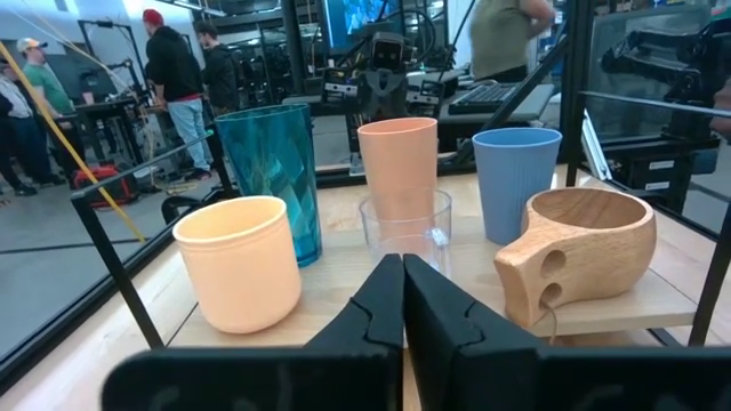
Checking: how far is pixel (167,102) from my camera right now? 381.2cm
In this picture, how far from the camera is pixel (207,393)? 3.6cm
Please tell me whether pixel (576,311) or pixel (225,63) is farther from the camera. pixel (225,63)
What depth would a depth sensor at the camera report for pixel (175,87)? 373.3cm
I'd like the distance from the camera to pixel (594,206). 32.6cm
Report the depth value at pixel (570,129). 72.9cm
